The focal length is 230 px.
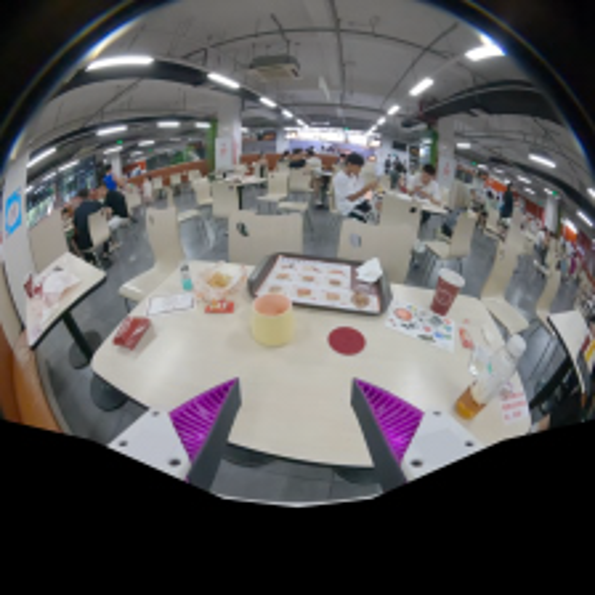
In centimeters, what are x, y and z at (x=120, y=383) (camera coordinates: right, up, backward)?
(-40.7, -20.0, -38.4)

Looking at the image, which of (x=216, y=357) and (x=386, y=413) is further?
(x=216, y=357)

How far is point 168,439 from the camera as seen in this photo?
0.231ft

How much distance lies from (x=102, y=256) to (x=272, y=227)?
3.56m

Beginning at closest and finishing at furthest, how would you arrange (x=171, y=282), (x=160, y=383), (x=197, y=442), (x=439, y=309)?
(x=197, y=442) < (x=160, y=383) < (x=439, y=309) < (x=171, y=282)

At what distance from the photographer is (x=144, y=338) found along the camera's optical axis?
509 mm

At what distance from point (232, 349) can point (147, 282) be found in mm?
1183

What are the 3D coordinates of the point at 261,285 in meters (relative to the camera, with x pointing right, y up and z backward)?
(-0.113, 0.035, -0.719)

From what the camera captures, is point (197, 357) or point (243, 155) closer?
point (197, 357)

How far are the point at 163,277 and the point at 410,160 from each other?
8206 millimetres

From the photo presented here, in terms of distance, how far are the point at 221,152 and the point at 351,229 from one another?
22.720ft

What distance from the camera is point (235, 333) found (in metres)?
0.55

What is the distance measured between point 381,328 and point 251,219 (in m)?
0.74

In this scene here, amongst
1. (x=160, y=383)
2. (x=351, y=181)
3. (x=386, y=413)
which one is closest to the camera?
(x=386, y=413)

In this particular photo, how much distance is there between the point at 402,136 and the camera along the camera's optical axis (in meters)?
5.90

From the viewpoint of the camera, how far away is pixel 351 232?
3.105ft

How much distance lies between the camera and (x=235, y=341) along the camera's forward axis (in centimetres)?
52.8

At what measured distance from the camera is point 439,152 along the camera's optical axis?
4931 millimetres

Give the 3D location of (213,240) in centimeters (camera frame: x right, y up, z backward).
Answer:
(-125.9, 84.6, -325.9)

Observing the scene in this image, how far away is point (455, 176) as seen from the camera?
17.133ft

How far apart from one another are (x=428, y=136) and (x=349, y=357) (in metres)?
7.93

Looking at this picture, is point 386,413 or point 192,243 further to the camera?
point 192,243

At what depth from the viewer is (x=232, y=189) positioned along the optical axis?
85.05 inches
